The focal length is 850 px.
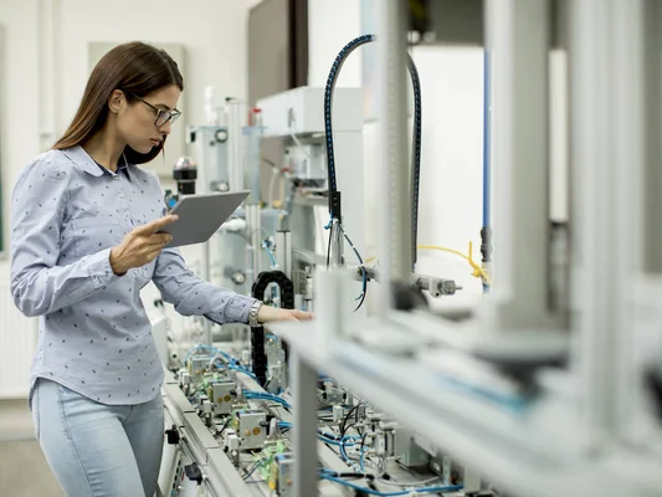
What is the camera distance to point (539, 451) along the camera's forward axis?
78 cm

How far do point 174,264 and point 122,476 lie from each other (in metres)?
0.63

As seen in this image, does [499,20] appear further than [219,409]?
No

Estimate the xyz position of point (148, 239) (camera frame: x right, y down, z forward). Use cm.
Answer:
(-40, -2, 187)

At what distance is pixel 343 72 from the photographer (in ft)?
13.7

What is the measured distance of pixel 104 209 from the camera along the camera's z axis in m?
2.05

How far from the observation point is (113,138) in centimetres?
211

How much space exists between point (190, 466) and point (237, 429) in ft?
0.50

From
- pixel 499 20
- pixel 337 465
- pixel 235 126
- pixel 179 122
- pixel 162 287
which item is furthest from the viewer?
pixel 179 122

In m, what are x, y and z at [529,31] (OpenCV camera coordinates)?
(0.23, -0.25, 0.98)

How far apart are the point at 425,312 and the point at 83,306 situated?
3.48 ft

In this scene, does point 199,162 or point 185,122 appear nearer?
point 199,162

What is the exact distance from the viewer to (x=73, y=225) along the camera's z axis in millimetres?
2006

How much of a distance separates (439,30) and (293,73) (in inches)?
141

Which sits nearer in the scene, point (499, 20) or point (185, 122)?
point (499, 20)

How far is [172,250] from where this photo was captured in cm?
239

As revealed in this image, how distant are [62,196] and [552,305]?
52.4 inches

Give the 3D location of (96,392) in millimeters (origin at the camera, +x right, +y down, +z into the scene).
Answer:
(-554, 339, 2005)

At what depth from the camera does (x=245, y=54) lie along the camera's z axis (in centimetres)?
553

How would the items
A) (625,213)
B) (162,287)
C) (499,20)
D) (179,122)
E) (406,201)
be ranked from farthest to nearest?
(179,122), (162,287), (406,201), (499,20), (625,213)

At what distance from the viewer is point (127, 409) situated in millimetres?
2097

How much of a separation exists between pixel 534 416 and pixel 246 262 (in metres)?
2.55

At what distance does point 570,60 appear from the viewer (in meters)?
0.96
